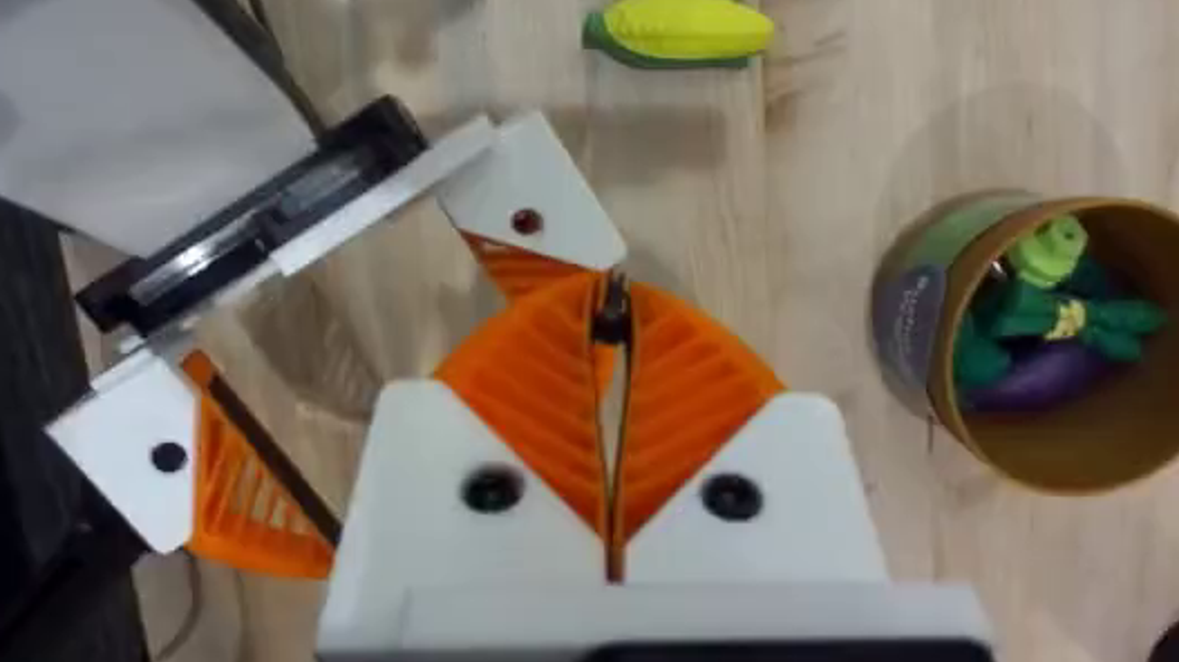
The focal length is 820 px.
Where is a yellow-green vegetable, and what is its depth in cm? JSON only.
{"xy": [683, 25], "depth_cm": 38.5}
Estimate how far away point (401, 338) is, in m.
0.427
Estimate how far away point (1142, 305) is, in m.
0.393
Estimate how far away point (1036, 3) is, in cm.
42.7
